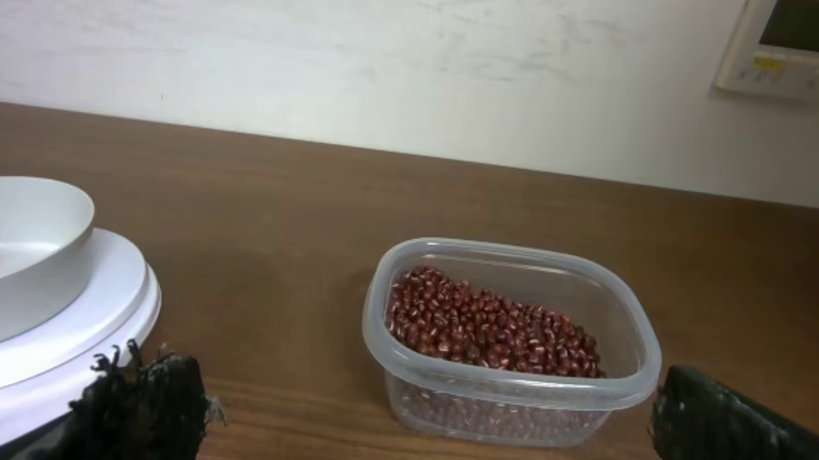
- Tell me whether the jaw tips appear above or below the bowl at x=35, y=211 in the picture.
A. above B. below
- B.
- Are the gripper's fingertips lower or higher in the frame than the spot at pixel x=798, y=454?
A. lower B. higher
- B.
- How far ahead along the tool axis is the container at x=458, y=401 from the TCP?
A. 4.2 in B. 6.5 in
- A.
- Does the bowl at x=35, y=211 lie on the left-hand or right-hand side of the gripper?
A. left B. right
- A.
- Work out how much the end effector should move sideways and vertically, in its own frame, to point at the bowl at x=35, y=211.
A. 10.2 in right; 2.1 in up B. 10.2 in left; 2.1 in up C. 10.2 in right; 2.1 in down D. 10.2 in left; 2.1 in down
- D.
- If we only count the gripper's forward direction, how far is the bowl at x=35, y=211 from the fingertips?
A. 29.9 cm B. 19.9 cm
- B.
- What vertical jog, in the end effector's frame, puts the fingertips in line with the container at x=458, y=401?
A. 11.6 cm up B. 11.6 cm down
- B.
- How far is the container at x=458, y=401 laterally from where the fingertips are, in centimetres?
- 1.1 cm right
